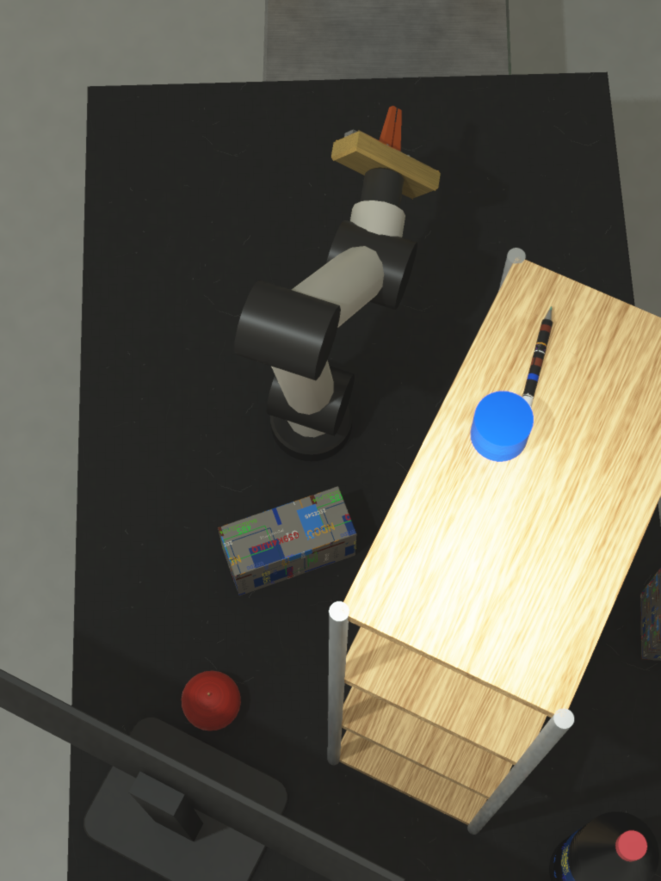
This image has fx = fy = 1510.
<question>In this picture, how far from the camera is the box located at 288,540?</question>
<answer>The box located at 288,540 sits about 6.3 feet away.</answer>
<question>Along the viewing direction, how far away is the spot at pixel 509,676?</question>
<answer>Looks like 3.9 feet.</answer>
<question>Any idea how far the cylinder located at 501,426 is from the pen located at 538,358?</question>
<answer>The distance is about 0.3 feet.</answer>
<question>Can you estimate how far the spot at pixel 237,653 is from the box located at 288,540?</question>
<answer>About 0.6 feet.</answer>
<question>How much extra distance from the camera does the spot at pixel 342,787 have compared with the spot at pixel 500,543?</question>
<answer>The spot at pixel 342,787 sits 2.2 feet further back.</answer>
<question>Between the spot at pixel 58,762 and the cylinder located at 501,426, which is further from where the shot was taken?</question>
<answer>That would be the spot at pixel 58,762.</answer>
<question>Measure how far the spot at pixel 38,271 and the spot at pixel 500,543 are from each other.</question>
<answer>The distance is about 6.6 feet.</answer>
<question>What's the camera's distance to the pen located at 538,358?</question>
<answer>Roughly 4.2 feet.</answer>
